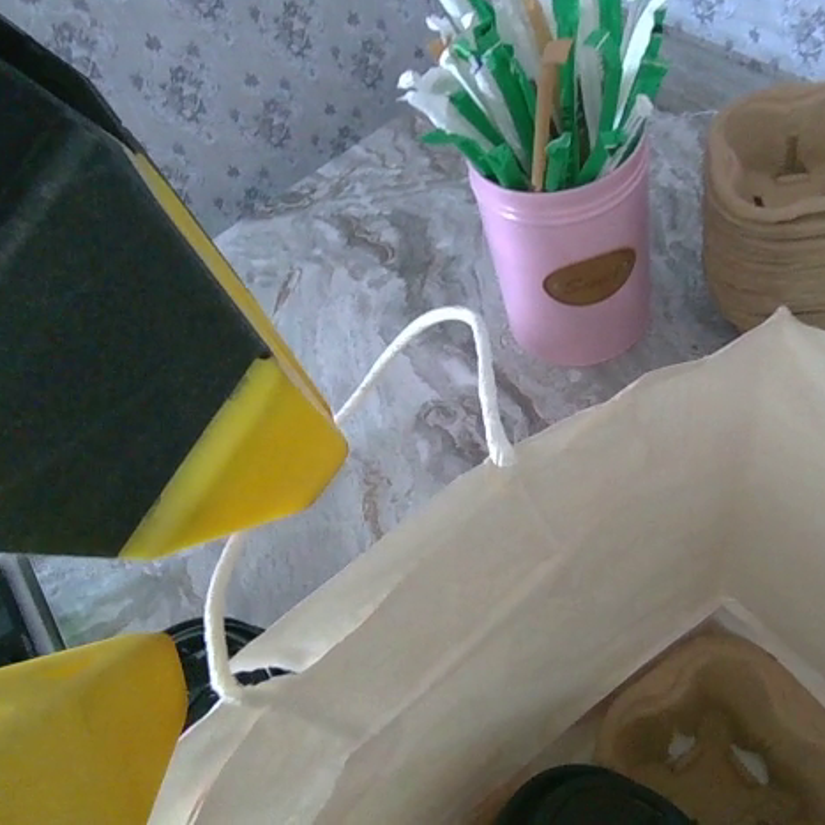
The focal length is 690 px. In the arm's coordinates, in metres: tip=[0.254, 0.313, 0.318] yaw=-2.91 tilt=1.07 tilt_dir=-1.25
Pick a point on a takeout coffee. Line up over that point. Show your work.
Takeout coffee: pixel (571, 801)
Where the gripper would land: (612, 804)
Offset right in the image ≈ -0.014 m
Offset up in the image ≈ 0.001 m
Image right, in the arm's axes = (cos(yaw), sin(yaw)) = (cos(-2.91), sin(-2.91)) = (-0.973, -0.230)
Image up, in the arm's axes = (-sin(yaw), cos(yaw)) = (0.230, -0.973)
Move = offset right × image right + offset up × image up = -0.014 × (-0.973, -0.230) + 0.001 × (0.230, -0.973) = (0.014, 0.002) m
New position = tip + move = (0.254, 0.313) + (0.014, 0.002) = (0.268, 0.315) m
Distance to move = √(0.014² + 0.002²) = 0.014 m
Already lined up (within 0.02 m)? 0.014 < 0.02, so yes
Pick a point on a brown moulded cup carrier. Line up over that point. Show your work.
Brown moulded cup carrier: pixel (735, 746)
Where the gripper would land: (612, 804)
Offset right in the image ≈ 0.055 m
Offset up in the image ≈ 0.030 m
Image right, in the arm's axes = (cos(yaw), sin(yaw)) = (cos(-2.91), sin(-2.91)) = (-0.973, -0.230)
Image up, in the arm's axes = (-sin(yaw), cos(yaw)) = (0.230, -0.973)
Move = offset right × image right + offset up × image up = 0.055 × (-0.973, -0.230) + 0.030 × (0.230, -0.973) = (-0.047, -0.042) m
New position = tip + move = (0.254, 0.313) + (-0.047, -0.042) = (0.207, 0.271) m
Distance to move = √((-0.047)² + (-0.042)²) = 0.063 m
Already lined up (within 0.02 m)? 0.063 ≥ 0.02, so no
